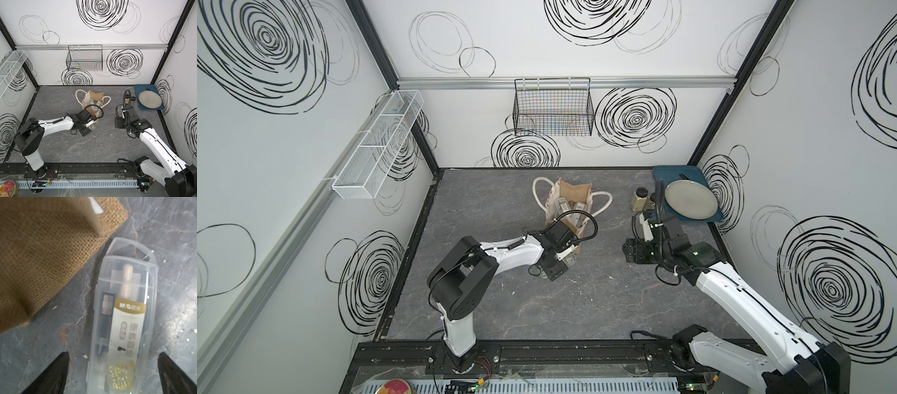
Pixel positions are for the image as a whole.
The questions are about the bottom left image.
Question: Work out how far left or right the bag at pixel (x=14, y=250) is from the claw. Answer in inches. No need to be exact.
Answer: Left: 2 in

